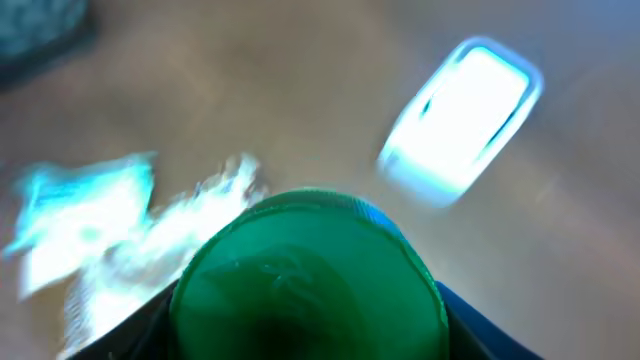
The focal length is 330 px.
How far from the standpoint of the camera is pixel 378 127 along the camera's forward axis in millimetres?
384

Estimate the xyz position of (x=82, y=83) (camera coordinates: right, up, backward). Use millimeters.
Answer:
(-293, 119, -401)

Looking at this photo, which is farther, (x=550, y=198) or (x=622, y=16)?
(x=622, y=16)

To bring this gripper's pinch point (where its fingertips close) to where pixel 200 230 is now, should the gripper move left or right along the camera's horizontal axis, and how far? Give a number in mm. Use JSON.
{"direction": "left", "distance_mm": 109}

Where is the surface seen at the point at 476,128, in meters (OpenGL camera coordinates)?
(0.148, 0.046, -0.299)

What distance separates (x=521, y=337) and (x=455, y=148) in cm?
18.5

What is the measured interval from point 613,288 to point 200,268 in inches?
16.14

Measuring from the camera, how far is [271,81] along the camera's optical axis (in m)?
0.408

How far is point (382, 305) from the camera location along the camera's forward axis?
2.77 inches

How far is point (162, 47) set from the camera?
0.427 meters

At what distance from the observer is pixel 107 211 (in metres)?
0.311

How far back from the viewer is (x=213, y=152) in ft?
1.202

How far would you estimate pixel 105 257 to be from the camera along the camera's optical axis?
0.294 meters

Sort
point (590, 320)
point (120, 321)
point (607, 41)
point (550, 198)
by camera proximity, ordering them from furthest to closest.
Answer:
point (607, 41)
point (550, 198)
point (590, 320)
point (120, 321)

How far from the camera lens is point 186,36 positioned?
436 millimetres

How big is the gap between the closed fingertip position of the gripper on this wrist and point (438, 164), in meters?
0.246

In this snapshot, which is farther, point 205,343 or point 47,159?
point 47,159

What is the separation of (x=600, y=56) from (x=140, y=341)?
23.52 inches

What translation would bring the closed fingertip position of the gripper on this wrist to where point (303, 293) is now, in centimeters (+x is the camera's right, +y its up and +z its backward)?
(-0.3, 1.0, 2.4)

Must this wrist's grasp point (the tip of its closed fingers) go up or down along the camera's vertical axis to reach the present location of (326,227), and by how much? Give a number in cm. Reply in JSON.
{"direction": "up", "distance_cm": 2.4}

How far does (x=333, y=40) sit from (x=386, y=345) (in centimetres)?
43.0

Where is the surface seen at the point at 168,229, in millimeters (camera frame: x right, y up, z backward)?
(-144, -49, -313)

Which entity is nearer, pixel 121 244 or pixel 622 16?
pixel 121 244

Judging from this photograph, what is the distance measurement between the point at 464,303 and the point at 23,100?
51.6 cm

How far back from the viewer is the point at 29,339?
288 millimetres

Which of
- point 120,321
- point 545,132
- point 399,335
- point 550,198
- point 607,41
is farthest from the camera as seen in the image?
point 607,41

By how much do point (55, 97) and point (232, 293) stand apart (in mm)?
457
